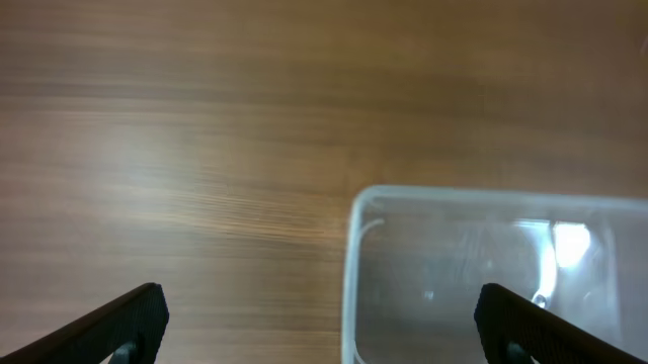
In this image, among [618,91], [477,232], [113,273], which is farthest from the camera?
[618,91]

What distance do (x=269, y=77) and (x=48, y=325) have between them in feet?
1.040

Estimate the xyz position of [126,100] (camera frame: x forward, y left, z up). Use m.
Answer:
(0.340, 0.207, 0.086)

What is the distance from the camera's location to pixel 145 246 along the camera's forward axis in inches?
12.41

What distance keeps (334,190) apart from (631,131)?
360 mm

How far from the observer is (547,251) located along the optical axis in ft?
1.145

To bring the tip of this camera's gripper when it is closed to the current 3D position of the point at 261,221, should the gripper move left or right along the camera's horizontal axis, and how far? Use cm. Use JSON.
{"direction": "left", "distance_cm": 6.2}

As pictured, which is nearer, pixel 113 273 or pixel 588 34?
pixel 113 273

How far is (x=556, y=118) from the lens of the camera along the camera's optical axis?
0.378 metres

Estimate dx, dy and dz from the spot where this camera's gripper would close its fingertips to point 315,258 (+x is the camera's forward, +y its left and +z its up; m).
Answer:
(0.232, 0.009, -0.041)

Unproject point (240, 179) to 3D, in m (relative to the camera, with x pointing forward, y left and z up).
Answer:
(0.335, 0.086, 0.004)

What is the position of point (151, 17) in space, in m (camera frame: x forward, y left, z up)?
(0.359, 0.191, 0.183)

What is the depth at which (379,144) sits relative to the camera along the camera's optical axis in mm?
354

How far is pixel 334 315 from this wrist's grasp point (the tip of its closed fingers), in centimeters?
24.4

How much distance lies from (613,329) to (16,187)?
61.9 cm

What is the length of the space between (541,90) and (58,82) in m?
0.533

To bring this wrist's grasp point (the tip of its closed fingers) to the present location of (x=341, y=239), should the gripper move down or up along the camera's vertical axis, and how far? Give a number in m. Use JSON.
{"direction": "down", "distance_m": 0.023}

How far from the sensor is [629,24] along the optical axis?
0.409 meters

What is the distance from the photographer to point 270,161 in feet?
1.118

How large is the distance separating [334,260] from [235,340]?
12.0cm

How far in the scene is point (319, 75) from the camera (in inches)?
14.28

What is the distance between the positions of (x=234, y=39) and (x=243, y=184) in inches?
6.43

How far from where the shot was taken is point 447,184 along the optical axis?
1.156 ft

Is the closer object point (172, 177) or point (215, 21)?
point (172, 177)

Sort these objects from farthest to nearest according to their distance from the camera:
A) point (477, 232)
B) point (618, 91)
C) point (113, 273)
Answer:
point (618, 91), point (477, 232), point (113, 273)

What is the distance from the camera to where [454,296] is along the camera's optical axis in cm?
33.2

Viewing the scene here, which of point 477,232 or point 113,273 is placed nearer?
point 113,273
